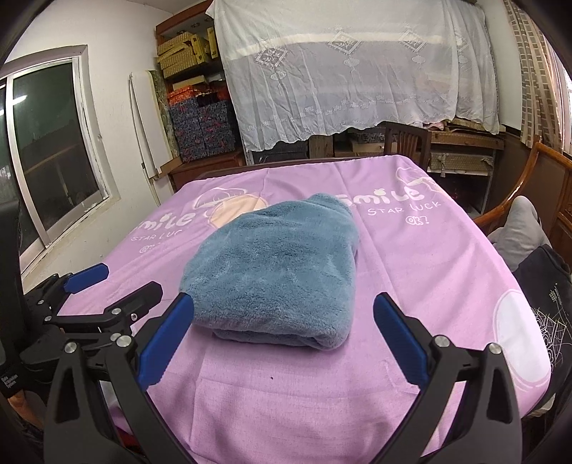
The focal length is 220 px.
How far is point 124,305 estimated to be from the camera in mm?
121

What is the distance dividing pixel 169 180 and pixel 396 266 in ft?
5.928

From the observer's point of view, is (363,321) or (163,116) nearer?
(363,321)

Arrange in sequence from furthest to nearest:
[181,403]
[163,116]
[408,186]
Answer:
[163,116] → [408,186] → [181,403]

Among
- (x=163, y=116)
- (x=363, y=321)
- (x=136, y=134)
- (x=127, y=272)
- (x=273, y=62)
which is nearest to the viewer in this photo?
(x=363, y=321)

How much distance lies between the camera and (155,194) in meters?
1.507

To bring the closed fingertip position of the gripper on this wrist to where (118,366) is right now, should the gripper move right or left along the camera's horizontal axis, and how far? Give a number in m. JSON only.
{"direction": "left", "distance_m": 0.059}

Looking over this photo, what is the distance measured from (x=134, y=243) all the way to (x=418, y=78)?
1.679 m

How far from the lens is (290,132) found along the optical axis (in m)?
1.297

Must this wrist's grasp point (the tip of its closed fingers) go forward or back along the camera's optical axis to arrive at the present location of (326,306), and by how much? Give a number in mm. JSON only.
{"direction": "forward", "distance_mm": 70}

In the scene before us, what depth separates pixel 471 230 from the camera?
0.339 m

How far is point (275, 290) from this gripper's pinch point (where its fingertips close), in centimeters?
8.3

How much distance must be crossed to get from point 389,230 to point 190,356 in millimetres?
401

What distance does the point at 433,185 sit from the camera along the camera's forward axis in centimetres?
51.8

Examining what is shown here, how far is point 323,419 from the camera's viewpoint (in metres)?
0.155

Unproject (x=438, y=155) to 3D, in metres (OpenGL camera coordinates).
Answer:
(1.044, 0.529, -1.129)

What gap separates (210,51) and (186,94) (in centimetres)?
40.9

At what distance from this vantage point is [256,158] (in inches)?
61.32

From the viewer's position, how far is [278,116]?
1245mm

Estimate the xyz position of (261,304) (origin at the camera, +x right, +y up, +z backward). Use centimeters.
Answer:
(-2.0, -6.7, -20.2)

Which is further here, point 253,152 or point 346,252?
point 253,152

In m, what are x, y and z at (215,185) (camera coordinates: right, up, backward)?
(-0.248, 0.182, -0.773)

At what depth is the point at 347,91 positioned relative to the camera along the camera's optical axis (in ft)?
3.616

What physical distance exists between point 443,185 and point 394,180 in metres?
1.109

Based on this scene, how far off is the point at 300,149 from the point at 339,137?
308mm

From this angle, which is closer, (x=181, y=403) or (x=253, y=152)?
(x=181, y=403)

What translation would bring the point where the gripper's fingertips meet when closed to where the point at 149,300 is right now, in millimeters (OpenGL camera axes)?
(-103, -14, -13)
